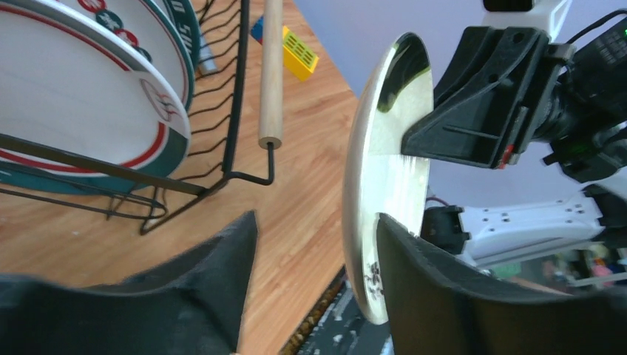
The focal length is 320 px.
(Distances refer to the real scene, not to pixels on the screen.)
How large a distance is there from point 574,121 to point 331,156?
0.395m

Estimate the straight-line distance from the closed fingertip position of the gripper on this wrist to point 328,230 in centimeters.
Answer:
38.8

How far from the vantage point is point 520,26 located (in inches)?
9.20

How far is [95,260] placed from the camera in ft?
0.970

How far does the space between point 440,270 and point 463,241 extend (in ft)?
1.552

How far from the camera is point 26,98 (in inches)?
8.75

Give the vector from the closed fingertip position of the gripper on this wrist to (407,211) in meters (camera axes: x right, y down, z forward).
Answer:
(0.064, 0.005, 0.078)

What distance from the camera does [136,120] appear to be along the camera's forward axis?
255mm

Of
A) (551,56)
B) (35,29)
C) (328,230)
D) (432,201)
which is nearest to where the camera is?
(35,29)

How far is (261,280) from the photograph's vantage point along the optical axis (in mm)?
408

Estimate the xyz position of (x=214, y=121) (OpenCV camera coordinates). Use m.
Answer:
(-0.152, -0.085, 0.460)

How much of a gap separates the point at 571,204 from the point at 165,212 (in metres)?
0.581

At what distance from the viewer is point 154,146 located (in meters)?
0.276

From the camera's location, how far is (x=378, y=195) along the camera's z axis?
0.617 ft

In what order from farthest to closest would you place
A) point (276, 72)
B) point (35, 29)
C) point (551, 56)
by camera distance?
point (276, 72) → point (551, 56) → point (35, 29)

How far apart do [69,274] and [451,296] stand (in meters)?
0.333

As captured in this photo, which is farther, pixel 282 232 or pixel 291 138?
pixel 291 138

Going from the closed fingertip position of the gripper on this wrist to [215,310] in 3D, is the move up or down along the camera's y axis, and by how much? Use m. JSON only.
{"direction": "down", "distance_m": 0.017}

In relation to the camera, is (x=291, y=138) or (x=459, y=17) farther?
(x=459, y=17)

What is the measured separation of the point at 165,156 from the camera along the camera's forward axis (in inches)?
10.95

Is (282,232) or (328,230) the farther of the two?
(328,230)

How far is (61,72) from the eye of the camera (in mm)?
212

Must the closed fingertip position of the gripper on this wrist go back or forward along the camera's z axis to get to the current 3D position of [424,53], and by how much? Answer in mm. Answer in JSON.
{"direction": "forward", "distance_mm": 30}

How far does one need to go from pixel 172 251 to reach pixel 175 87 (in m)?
0.177

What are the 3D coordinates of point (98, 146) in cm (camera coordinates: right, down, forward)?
(-18.8, -2.9, 27.0)

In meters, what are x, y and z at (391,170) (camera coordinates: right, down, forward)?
(0.046, -0.007, 0.205)

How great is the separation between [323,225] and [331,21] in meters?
0.571
